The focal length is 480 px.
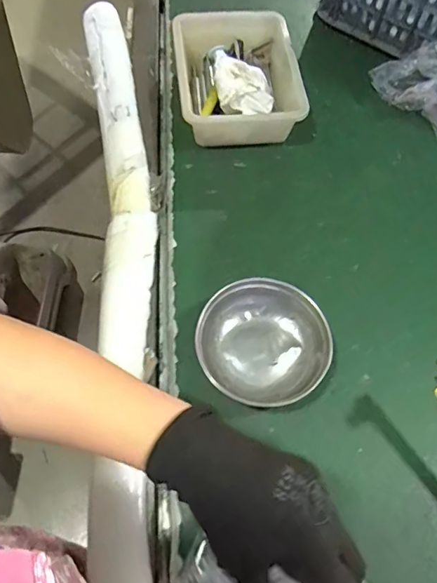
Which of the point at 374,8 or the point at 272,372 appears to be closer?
the point at 272,372

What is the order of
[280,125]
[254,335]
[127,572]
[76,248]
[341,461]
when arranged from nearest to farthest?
[127,572] → [341,461] → [254,335] → [280,125] → [76,248]

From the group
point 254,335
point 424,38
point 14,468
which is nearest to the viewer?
point 254,335

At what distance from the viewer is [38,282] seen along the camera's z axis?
1524 millimetres

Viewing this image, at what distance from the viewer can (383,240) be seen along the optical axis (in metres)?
0.647

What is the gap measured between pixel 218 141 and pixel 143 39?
0.273 meters

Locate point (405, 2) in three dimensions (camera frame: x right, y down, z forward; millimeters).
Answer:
(295, -457, 753)

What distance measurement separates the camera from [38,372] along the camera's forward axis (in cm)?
31.4

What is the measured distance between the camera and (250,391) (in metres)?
0.545

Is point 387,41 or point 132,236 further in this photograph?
point 387,41

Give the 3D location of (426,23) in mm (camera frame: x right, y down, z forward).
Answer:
(332, -427, 759)

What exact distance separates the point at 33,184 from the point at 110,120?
1171 millimetres

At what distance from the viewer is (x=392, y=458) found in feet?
1.727

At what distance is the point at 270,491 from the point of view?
0.281 metres

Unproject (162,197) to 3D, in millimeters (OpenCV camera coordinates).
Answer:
(-78, -131, 665)

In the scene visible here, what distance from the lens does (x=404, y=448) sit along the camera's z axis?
0.533 meters

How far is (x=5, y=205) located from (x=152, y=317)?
1.384 m

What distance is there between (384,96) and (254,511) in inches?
28.05

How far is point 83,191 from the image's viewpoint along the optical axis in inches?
68.08

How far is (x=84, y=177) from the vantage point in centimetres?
173.1

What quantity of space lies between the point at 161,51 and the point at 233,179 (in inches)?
11.79

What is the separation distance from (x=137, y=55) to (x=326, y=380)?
615mm

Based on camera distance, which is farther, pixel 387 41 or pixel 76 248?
pixel 76 248
